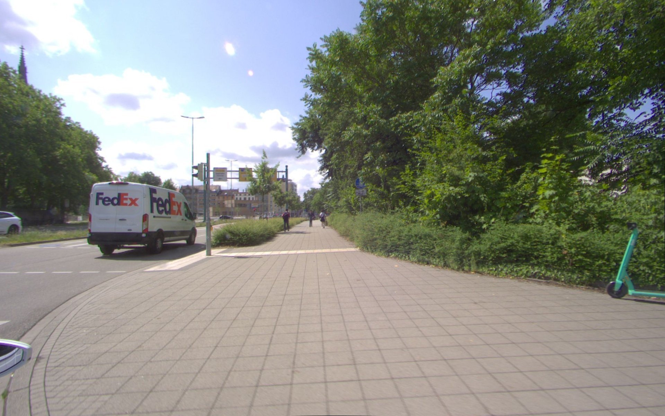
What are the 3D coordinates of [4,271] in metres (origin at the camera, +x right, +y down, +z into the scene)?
(-8.45, 1.42, 8.75)

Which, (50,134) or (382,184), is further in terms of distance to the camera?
(50,134)

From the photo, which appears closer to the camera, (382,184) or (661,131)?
(661,131)

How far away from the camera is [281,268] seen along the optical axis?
28.3 feet

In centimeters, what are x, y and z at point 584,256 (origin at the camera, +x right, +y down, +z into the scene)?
(461, 74, 622)

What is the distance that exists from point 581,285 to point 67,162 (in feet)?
161

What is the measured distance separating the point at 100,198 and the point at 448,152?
38.3 ft

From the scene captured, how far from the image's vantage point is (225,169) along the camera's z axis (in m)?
45.1

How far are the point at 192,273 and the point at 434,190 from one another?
6.36m

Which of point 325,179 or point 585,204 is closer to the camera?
point 585,204

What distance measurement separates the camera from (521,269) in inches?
269

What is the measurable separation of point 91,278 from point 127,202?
13.8 feet

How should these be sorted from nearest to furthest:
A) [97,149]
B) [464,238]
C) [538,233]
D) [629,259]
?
[629,259]
[538,233]
[464,238]
[97,149]

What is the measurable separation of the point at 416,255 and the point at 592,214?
3.85m

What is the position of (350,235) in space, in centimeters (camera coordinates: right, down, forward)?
(82, 95, 1586)

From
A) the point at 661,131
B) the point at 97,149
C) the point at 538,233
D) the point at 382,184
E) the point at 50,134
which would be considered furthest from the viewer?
the point at 97,149

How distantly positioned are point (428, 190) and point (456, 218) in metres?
1.09

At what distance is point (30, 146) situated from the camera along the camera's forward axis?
122 ft

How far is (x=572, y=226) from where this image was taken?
6.66m

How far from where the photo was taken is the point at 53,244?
51.5ft

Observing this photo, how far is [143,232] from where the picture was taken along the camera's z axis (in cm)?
1171

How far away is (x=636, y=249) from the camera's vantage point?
5263 millimetres

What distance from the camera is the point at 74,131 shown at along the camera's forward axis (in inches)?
1572
